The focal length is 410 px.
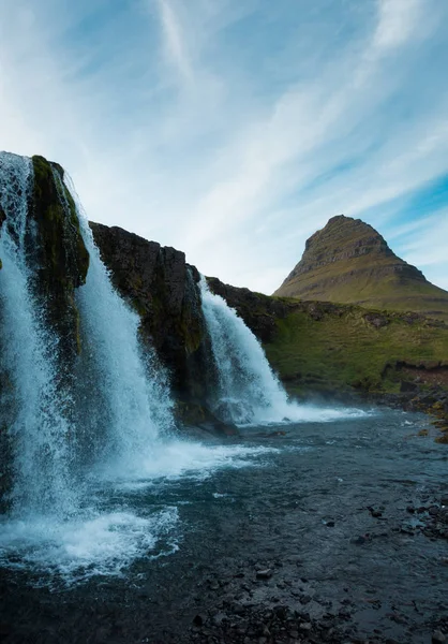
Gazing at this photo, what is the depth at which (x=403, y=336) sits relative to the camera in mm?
72688

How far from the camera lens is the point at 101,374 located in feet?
80.1

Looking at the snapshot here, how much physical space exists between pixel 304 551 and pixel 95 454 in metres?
15.1

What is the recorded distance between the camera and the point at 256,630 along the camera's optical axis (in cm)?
807

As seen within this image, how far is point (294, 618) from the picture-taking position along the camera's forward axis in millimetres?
8406

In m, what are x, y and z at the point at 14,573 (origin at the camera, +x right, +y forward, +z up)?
(-5.51, 10.68, -6.61)

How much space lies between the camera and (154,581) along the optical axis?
10320 mm

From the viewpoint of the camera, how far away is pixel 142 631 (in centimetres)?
833

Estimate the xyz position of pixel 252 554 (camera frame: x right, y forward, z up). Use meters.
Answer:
(0.80, 11.49, -6.57)

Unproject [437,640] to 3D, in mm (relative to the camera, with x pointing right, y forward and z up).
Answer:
(3950, 7504, -5871)

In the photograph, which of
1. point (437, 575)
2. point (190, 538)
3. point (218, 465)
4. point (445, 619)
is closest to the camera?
point (445, 619)

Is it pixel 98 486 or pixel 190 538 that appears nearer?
pixel 190 538

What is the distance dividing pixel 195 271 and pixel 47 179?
29.5m

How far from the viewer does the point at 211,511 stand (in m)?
15.2

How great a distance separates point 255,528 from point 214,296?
41948 mm

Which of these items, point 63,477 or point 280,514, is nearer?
point 280,514

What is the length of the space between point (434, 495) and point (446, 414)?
83.3 feet

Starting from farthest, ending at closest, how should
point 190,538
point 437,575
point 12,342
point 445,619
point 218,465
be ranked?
point 218,465 → point 12,342 → point 190,538 → point 437,575 → point 445,619

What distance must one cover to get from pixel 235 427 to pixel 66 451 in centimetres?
1743

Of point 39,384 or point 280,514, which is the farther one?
point 39,384

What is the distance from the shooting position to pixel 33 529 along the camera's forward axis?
44.7 feet

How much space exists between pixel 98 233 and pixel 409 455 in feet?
91.3

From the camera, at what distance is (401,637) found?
7.73 m
